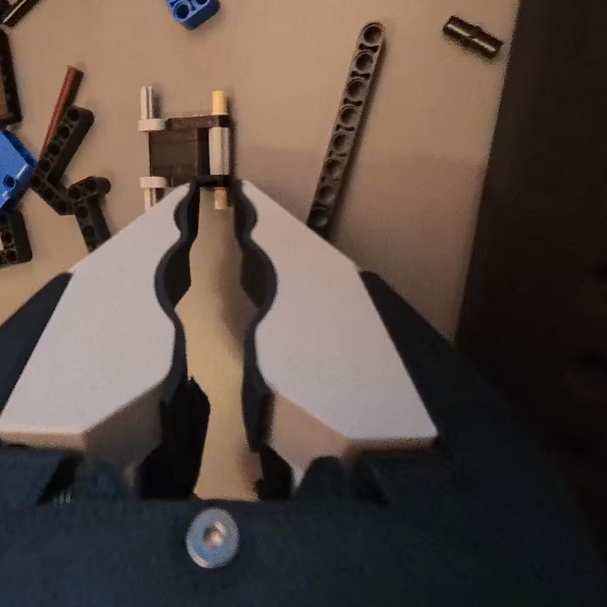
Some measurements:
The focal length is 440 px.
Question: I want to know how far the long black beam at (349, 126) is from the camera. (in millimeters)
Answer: I'd say 132 mm.

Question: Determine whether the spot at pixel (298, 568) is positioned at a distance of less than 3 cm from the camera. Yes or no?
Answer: no

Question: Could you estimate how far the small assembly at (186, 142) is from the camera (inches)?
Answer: That's 5.5 in.

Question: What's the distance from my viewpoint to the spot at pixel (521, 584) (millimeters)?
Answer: About 60 mm.

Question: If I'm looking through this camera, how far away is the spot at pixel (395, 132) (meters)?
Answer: Approximately 0.136 m.

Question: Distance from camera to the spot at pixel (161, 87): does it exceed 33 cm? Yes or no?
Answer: no

